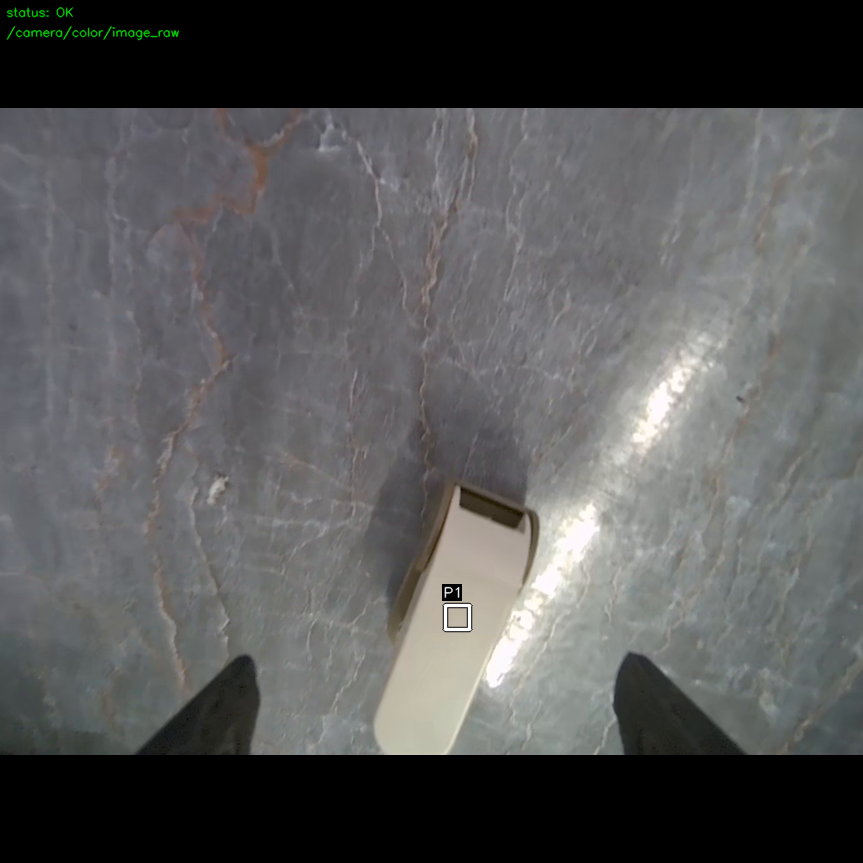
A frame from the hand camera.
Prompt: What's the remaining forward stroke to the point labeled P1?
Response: 0.5 in

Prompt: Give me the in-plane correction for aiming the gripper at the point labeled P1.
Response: 0.2 in to the right, 0.2 in up

